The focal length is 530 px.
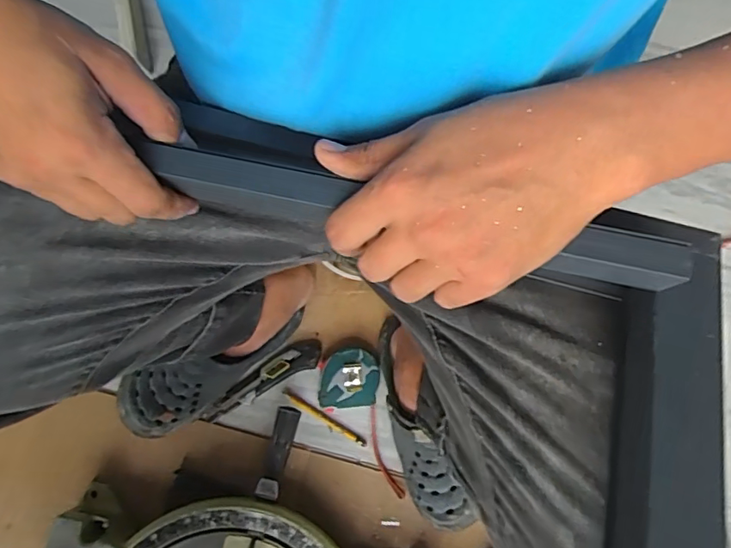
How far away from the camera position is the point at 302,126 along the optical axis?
11.64 inches

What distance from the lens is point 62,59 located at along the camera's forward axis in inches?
9.53

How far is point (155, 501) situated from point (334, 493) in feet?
0.745

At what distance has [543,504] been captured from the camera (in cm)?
29.9

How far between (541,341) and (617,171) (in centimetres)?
13.8

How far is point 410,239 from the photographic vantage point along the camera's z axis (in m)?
0.235

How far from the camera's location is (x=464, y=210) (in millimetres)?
225

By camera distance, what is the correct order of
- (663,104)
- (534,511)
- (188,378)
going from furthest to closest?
(188,378) → (534,511) → (663,104)

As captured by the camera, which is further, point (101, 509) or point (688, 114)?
point (101, 509)

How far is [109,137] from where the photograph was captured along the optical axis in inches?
9.98

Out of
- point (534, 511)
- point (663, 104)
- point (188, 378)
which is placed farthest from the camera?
point (188, 378)

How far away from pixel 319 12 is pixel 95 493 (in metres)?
0.669

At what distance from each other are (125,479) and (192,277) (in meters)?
0.431

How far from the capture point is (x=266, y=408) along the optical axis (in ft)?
2.337

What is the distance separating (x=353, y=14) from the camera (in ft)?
0.741

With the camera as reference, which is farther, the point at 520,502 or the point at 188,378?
the point at 188,378

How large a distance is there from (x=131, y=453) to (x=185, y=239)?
458 millimetres

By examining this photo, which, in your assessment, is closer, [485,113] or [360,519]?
[485,113]

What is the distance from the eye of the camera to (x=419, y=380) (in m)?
0.596

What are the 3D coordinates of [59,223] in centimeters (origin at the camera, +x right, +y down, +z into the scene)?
(-19.8, -3.3, 34.1)

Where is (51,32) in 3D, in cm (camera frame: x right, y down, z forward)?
(-14.4, -11.1, 24.1)

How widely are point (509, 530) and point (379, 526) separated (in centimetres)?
40.6

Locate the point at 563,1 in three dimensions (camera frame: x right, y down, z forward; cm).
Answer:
(7.7, -10.6, 20.5)
